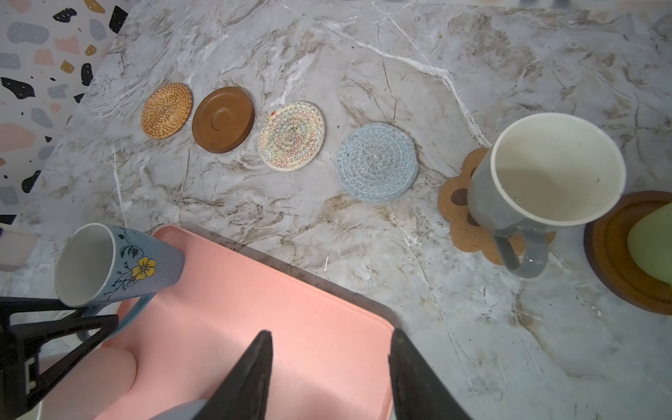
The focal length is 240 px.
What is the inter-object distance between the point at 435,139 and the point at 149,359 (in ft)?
1.550

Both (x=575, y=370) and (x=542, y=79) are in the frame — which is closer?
(x=575, y=370)

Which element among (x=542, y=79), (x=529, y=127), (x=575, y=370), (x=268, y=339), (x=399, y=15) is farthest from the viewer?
(x=399, y=15)

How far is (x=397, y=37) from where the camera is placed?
0.358 m

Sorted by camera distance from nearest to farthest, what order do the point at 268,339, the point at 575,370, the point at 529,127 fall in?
the point at 268,339, the point at 529,127, the point at 575,370

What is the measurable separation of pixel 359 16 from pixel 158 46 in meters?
0.415

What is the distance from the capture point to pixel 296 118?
1.167 ft

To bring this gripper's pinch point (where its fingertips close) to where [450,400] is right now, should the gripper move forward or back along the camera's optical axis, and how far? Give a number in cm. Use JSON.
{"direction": "back", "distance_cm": 3.3}

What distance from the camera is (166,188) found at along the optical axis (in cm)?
38.9

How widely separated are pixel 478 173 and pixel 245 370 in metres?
0.224

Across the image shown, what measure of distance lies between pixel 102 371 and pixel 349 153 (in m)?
0.391

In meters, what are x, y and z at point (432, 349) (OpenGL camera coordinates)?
(0.108, -0.142, -0.251)

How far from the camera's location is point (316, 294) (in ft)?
0.951

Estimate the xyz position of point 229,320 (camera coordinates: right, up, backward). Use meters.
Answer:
(-0.133, -0.138, -0.308)

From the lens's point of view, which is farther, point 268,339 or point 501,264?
point 501,264

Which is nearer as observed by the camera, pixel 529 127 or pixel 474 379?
pixel 529 127

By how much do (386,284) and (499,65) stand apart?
0.307 meters

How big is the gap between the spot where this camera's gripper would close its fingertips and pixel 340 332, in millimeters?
198

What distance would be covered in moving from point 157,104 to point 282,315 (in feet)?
1.396

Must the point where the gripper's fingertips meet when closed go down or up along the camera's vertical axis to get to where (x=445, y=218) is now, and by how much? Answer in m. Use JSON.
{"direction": "up", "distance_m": 0.039}

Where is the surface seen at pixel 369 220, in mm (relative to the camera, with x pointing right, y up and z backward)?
(48, -15, -301)

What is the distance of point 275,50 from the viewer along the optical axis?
1.339 feet

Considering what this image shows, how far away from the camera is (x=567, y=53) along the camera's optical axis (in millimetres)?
295

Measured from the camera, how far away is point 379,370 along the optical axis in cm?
25.6

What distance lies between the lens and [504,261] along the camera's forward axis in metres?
0.203

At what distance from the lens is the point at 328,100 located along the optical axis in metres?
0.359

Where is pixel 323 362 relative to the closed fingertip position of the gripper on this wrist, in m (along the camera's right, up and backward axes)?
(-0.008, -0.116, -0.176)
